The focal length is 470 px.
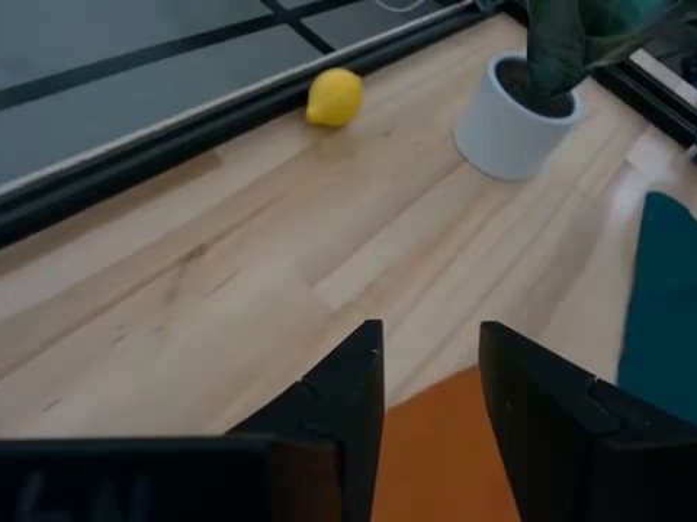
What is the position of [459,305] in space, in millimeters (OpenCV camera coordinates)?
(83, 33, 344)

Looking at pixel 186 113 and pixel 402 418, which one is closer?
pixel 402 418

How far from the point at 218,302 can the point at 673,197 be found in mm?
489

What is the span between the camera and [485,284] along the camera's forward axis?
36.2cm

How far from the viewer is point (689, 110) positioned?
23.22 inches

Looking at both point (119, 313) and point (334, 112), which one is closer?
point (119, 313)

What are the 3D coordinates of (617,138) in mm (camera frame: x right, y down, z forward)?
(323, -148, 537)

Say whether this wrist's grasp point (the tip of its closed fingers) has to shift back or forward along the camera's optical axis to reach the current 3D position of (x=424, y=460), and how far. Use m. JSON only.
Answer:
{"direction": "forward", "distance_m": 0.163}

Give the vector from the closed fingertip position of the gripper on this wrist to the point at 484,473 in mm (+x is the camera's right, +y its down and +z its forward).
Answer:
(61, 107, 165)

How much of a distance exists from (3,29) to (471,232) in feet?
5.759

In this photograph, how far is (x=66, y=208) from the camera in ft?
0.987

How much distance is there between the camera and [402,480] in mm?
261

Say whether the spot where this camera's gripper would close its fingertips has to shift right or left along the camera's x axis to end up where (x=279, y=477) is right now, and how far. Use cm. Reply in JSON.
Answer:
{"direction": "left", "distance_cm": 2.5}

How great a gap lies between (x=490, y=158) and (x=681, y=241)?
226 mm

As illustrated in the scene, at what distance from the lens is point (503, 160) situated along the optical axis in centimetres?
41.9

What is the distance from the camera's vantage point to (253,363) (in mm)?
284

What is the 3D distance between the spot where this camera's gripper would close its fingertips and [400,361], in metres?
0.206

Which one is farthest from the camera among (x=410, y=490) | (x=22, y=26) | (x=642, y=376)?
(x=22, y=26)

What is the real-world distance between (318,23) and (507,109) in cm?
188.9

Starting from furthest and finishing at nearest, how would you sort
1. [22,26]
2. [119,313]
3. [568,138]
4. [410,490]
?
[22,26]
[568,138]
[119,313]
[410,490]

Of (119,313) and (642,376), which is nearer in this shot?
(119,313)

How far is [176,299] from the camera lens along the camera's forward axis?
294mm

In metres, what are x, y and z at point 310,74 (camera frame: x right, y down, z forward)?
(-0.033, -0.165, 0.421)

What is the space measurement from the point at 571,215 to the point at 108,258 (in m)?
0.388

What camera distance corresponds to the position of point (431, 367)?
0.311 m

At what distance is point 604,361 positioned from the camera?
0.350 m

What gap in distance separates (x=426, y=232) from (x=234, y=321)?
0.165m
